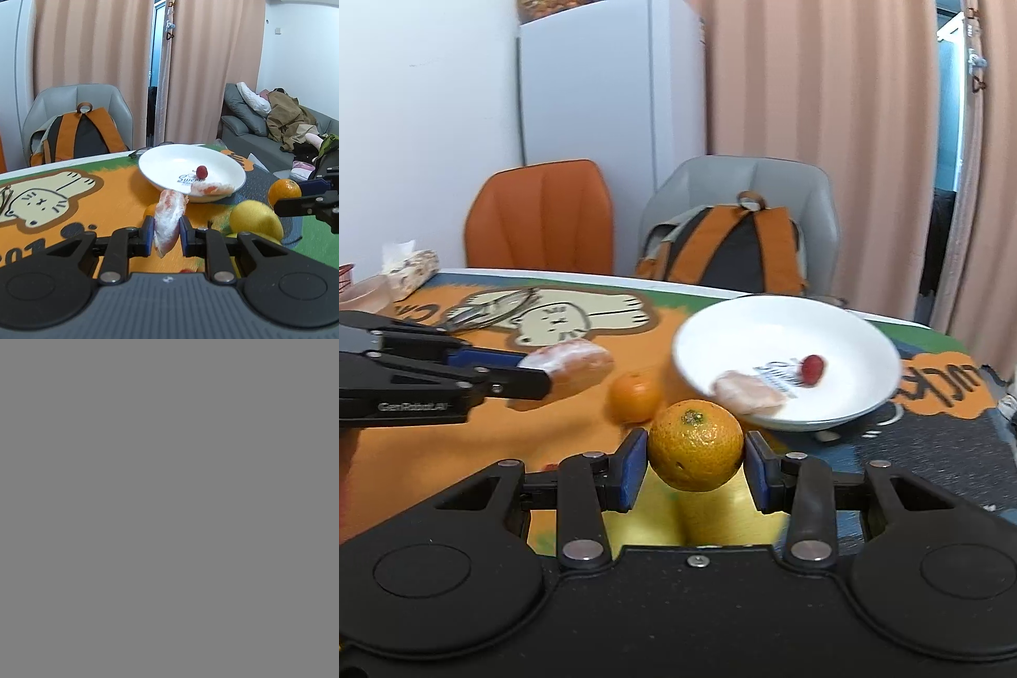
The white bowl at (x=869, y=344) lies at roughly 34.7cm from the camera.
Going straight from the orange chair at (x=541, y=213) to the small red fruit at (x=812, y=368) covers 103.8cm.
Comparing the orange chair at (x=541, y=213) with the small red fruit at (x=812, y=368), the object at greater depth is the orange chair.
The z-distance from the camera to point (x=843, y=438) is 28.6cm.
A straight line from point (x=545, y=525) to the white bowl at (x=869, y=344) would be 32.2cm long.
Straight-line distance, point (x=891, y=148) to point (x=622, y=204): 100.5cm.
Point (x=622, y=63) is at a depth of 92.9cm.
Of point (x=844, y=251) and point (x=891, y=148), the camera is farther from point (x=844, y=251).
